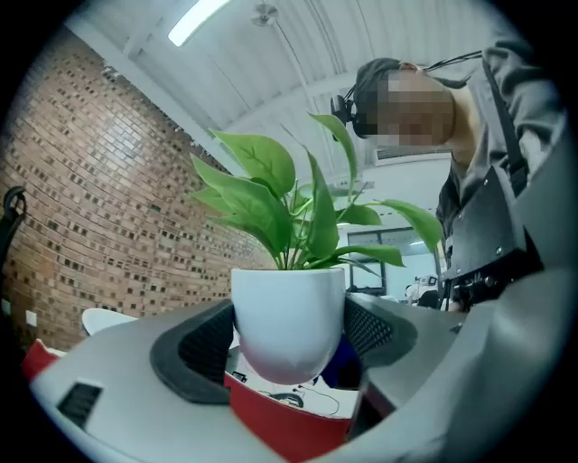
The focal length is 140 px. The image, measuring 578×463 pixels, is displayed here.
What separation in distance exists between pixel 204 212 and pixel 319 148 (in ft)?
6.408

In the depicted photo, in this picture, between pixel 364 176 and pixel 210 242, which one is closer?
pixel 210 242

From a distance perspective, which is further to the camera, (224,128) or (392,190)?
(392,190)

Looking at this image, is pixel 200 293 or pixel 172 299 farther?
pixel 200 293

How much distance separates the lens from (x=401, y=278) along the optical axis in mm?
3460

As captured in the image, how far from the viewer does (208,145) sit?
1557 mm

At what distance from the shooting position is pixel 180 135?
1.167 metres

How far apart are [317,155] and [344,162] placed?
0.519 metres

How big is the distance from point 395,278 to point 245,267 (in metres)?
4.371

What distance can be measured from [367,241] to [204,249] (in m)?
4.696

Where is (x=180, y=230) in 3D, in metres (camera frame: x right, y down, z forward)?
(-1.153, 0.017, 1.205)

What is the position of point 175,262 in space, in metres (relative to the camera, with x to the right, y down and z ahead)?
(-1.154, 0.344, 1.117)

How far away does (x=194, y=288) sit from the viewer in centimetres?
126.1

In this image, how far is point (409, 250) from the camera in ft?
11.853

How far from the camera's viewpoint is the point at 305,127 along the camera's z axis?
1706mm

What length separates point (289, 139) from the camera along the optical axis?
6.240 ft

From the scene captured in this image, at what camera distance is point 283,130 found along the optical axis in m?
1.761

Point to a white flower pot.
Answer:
[290, 316]
